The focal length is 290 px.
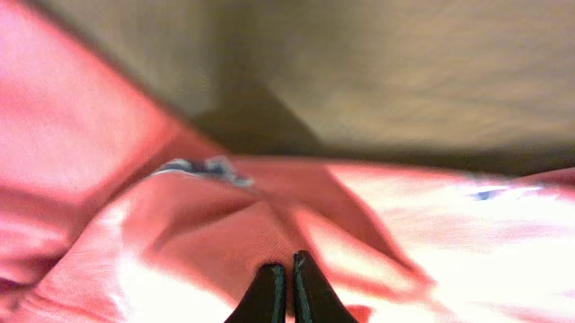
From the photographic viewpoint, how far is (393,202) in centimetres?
21.4

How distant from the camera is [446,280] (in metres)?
0.24

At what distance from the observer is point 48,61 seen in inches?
6.25

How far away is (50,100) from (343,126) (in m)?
0.17

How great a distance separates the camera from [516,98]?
20.9 cm

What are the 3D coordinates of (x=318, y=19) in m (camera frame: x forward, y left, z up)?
(0.176, -0.017, 0.086)

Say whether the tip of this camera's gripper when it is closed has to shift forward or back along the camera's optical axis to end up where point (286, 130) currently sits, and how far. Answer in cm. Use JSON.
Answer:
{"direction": "forward", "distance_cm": 8.8}

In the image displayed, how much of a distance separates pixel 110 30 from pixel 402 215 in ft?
0.73

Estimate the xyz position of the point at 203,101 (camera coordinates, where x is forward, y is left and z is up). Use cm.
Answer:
(17.2, 5.1, 3.5)

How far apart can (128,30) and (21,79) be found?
2.55 inches

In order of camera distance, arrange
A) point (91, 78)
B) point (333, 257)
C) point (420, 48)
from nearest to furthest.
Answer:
point (91, 78), point (420, 48), point (333, 257)

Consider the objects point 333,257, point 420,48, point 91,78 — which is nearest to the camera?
point 91,78

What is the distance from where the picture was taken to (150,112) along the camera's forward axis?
0.17 m

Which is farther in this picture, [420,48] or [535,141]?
[535,141]

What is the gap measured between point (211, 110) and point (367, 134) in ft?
0.33

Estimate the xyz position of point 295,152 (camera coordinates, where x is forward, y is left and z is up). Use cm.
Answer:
(18.7, -0.3, 0.6)

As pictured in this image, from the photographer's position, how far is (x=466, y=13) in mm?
191

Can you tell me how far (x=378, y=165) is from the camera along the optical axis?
201mm

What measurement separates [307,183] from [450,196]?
11.3cm

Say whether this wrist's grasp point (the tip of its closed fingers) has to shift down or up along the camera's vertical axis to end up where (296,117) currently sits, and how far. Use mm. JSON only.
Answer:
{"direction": "up", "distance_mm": 61}

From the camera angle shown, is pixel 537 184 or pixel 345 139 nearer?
pixel 345 139

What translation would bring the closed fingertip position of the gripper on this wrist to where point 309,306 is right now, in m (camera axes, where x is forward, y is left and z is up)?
(-0.035, -0.005, 0.004)

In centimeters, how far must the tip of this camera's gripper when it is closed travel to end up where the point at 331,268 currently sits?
12.8

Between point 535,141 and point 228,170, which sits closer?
point 228,170

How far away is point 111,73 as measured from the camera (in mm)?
164

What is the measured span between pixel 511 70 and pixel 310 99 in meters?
0.15

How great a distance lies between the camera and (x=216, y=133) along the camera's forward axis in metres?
0.18
